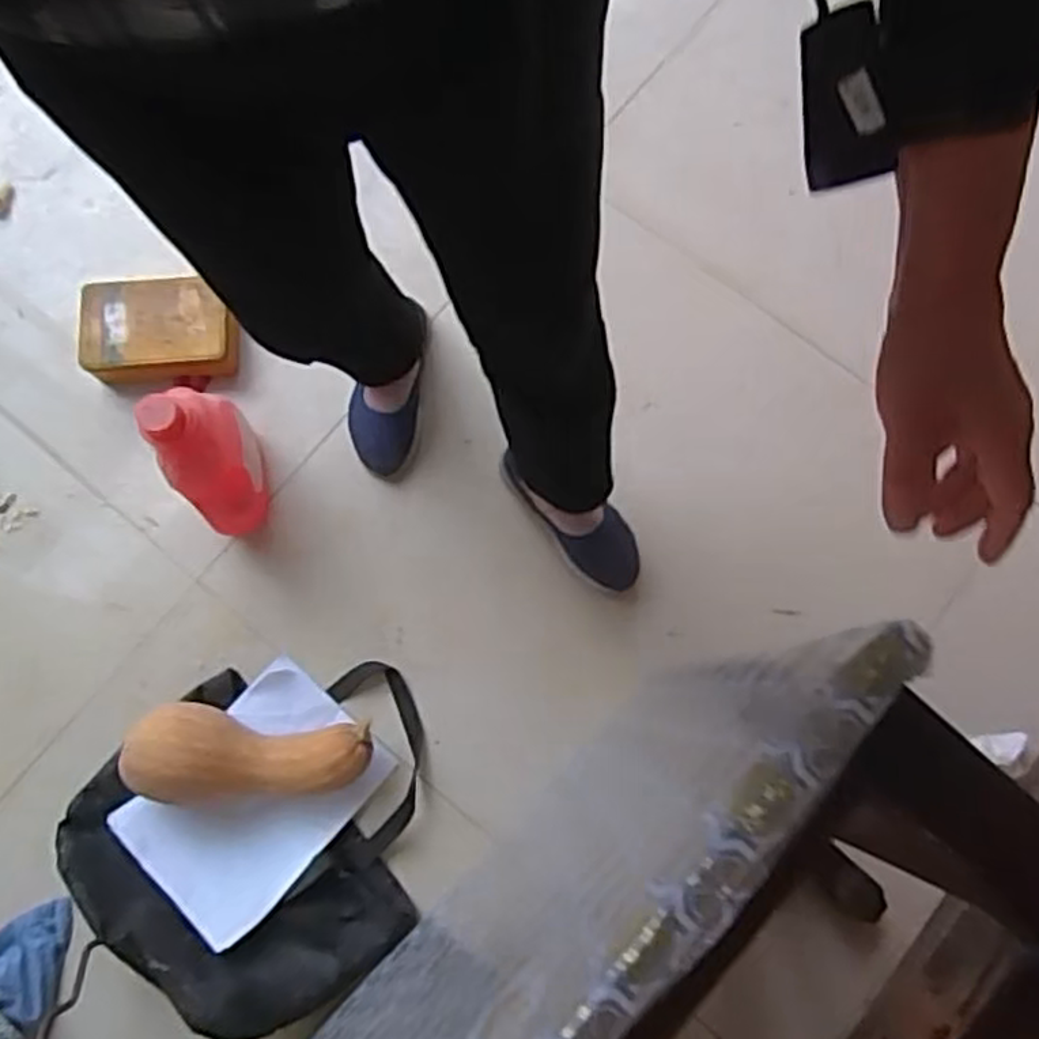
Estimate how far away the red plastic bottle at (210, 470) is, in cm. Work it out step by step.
Endpoints: (170, 388), (257, 532)
Actual size ≈ 20.7 cm
Apparent size = √((257 - 170)² + (532 - 388)²) = 168 px
Focal length ≈ 880 px
Depth = focal length · actual size / apparent size = 880 · 20.7 / 168 = 108.4 cm
